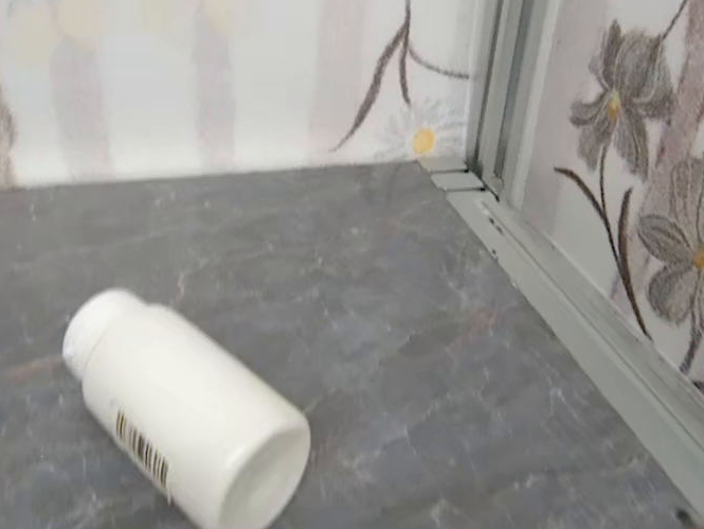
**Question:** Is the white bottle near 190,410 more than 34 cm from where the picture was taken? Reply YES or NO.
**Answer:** NO.

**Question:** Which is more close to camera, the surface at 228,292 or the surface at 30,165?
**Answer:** surface at 228,292

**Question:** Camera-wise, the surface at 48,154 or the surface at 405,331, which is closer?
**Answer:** surface at 405,331

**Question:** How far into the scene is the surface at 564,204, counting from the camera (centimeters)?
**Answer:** 50.5

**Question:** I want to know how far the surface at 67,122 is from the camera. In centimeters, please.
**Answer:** 48.5

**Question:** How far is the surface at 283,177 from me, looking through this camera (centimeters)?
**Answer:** 52.2

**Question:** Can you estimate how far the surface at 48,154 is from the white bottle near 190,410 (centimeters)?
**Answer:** 30.6

